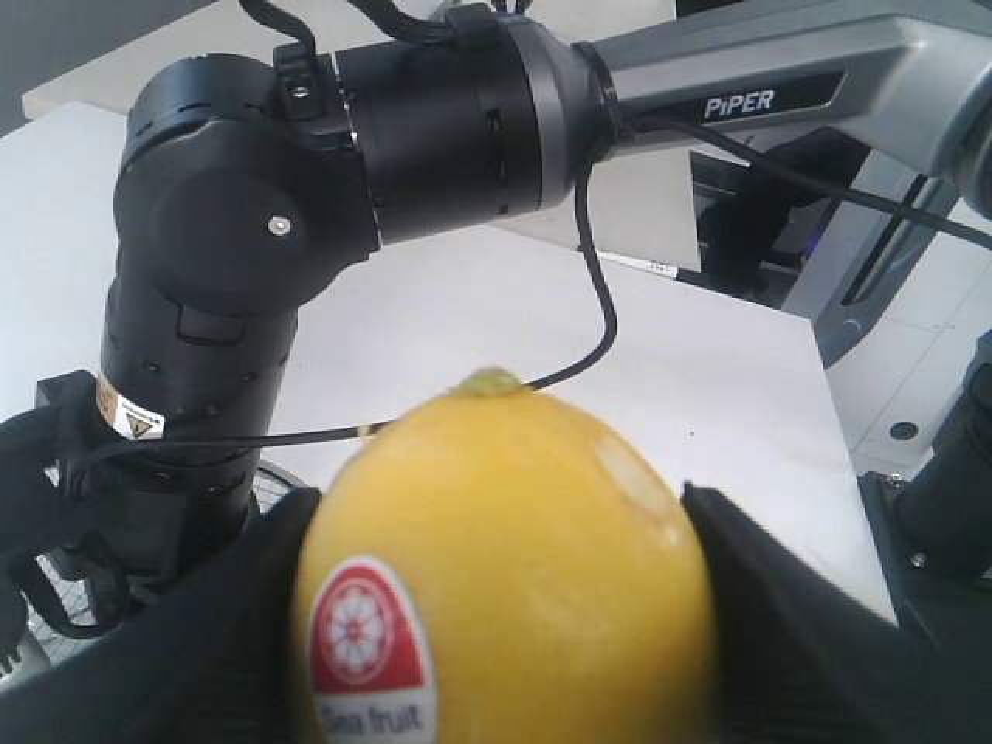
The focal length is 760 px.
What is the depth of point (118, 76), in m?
0.760
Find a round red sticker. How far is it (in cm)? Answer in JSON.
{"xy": [369, 637], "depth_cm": 8.3}
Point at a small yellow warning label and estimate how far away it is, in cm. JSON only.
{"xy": [124, 409], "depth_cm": 26.1}
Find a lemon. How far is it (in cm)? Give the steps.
Location: (512, 527)
Edge pixels: (301, 556), (702, 556)
Span in pixels = 702 − 301 = 401 px
True span ≈ 4.9 cm
Depth = focal length × true span ÷ span in pixels = 760 × 4.9 ÷ 401 = 9.3 cm
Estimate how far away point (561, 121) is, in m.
0.235
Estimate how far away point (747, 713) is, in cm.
9.0
